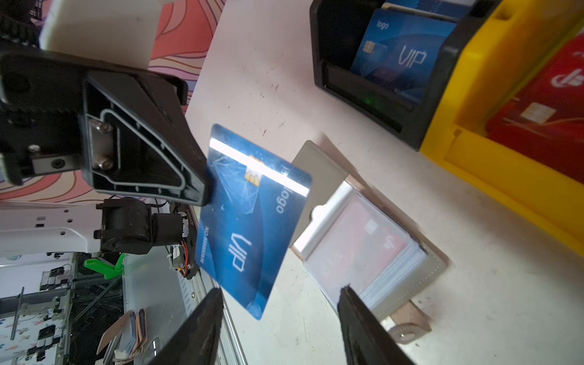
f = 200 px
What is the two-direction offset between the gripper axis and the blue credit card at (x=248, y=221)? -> 1.6 centimetres to the left and 2.5 centimetres up
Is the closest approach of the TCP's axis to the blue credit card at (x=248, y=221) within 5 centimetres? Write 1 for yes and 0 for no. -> 1
